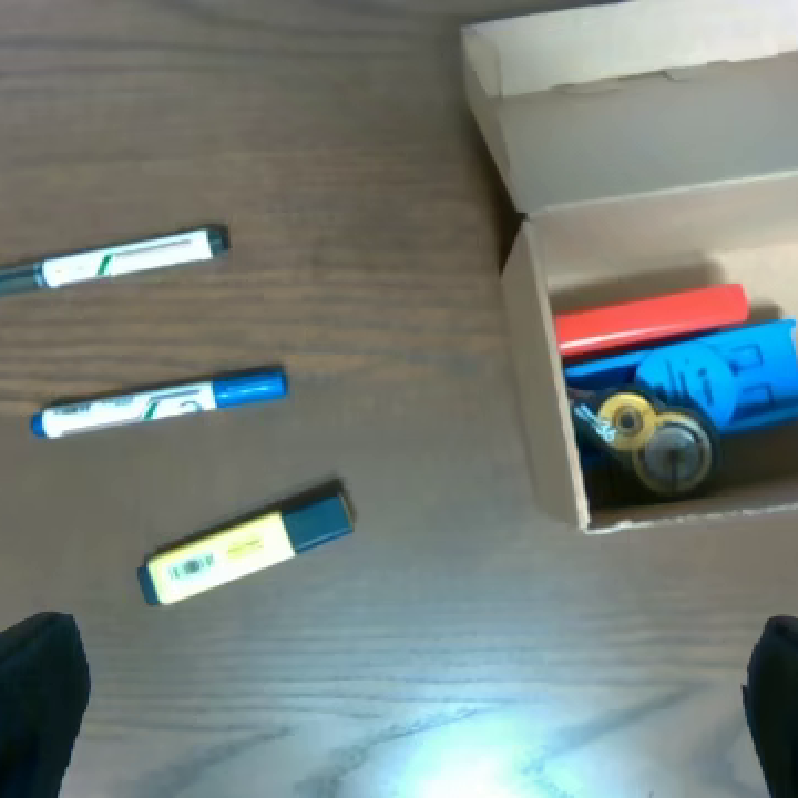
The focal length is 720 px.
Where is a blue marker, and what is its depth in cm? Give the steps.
Pixel: (158, 400)
Opposite edges: (31, 425), (286, 380)
Size in the image = √((286 - 31)² + (425 - 380)²) = 259 px
Physical size ≈ 14.0 cm
Depth = focal length × physical size / size in the image = 720 × 14.0 / 259 = 38.9 cm
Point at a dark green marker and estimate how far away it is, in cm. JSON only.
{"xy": [105, 262], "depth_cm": 39.6}
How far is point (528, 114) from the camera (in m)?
0.379
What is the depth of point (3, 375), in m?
0.402
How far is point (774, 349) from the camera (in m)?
0.387
